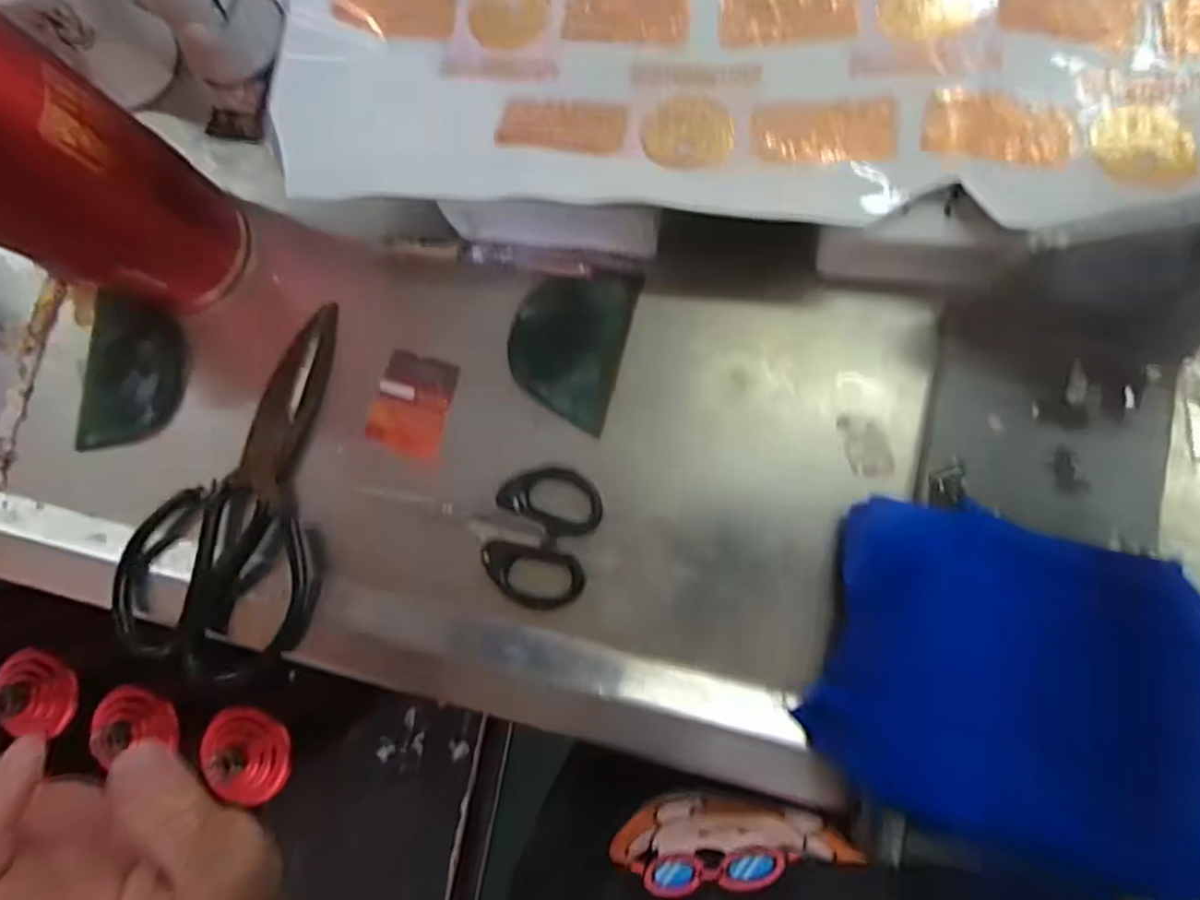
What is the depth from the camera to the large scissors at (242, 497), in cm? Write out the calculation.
Edge pixels: (338, 326), (111, 605)
True size across the line of sight ≈ 18.9 cm
Size in pixels = √((338 − 111)² + (605 − 326)²) = 360 px
Focal length ≈ 710 px
Depth = focal length × true size ÷ size in pixels = 710 × 18.9 ÷ 360 = 37.3 cm
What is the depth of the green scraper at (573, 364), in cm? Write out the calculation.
Edge pixels: (627, 274), (585, 433)
True size across the line of sight ≈ 8.4 cm
Size in pixels = √((627 − 585)² + (433 − 274)²) = 164 px
Depth = focal length × true size ÷ size in pixels = 710 × 8.4 ÷ 164 = 36.4 cm
